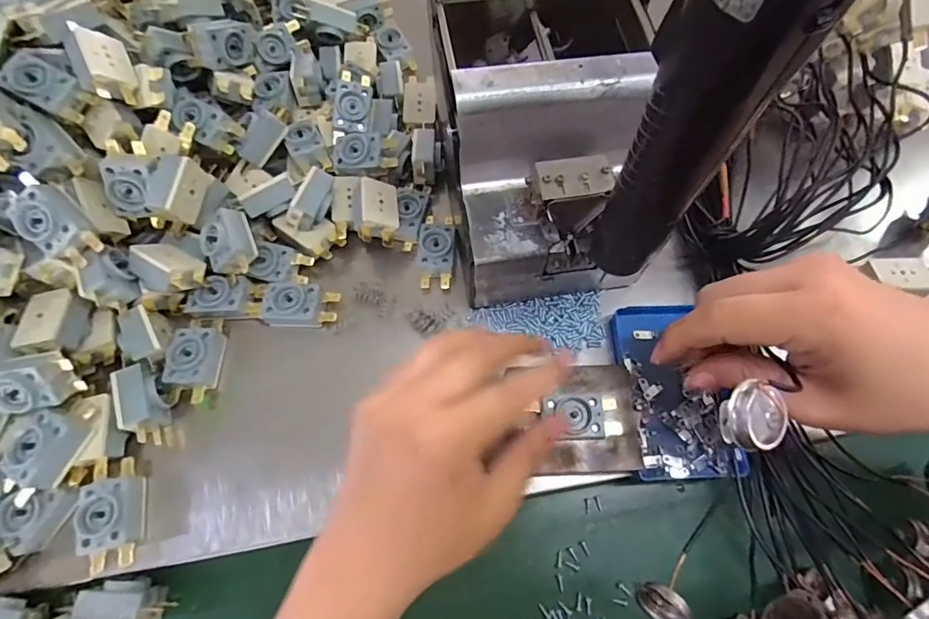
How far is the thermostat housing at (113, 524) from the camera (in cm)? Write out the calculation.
Edges: (125, 458), (125, 568)
True size ≈ 6.4 cm
Apparent size = 568 - 458 = 110 px
Focal length ≈ 470 px
Distance = focal length · true size / apparent size = 470 · 6.4 / 110 = 27.3 cm
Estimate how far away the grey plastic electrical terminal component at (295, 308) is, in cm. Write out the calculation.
Edges: (262, 298), (339, 301)
True size ≈ 5.4 cm
Apparent size = √((339 - 262)² + (301 - 298)²) = 77 px
Distance = focal length · true size / apparent size = 470 · 5.4 / 77 = 33.0 cm
